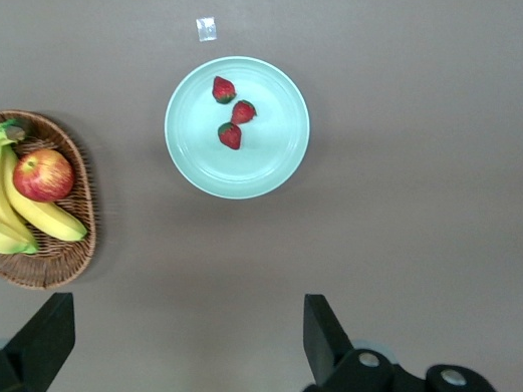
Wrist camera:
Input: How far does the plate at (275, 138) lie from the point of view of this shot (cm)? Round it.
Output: 55 centimeters from the camera.
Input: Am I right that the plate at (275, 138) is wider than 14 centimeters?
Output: yep
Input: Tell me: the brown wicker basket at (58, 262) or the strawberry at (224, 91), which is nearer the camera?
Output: Should be the strawberry.
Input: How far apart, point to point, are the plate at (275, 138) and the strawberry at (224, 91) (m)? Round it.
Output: ~0.10 meters
